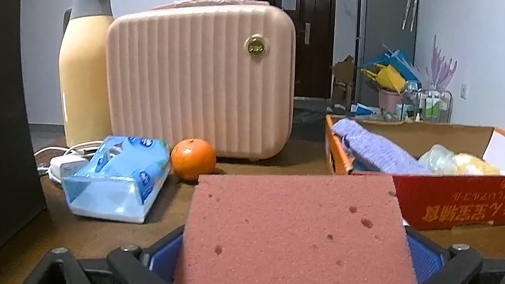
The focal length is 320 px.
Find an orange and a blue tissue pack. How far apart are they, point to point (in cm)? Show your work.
Orange: at (193, 158), depth ≈ 41.7 cm
Blue tissue pack: at (120, 182), depth ≈ 30.8 cm
Offset in the image plane ≈ 5.6 cm
Depth offset = 41.7 - 30.8 = 10.9 cm
Straight-line distance = sqrt(offset in the image plane^2 + depth offset^2) = sqrt(5.6^2 + 10.9^2) = 12.3 cm
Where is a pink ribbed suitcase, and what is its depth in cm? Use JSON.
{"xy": [199, 82], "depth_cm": 45.5}
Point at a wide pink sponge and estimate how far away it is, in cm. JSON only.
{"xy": [294, 242], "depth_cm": 12.7}
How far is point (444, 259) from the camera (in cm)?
9.7
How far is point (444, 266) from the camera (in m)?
0.084
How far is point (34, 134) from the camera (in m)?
2.781
